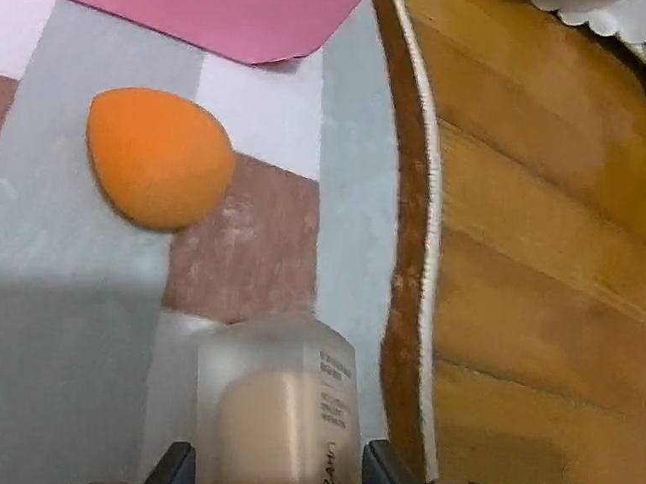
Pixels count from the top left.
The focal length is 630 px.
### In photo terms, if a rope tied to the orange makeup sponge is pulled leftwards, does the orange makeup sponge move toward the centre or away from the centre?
away from the centre

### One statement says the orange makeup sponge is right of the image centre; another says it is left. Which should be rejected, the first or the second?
the first

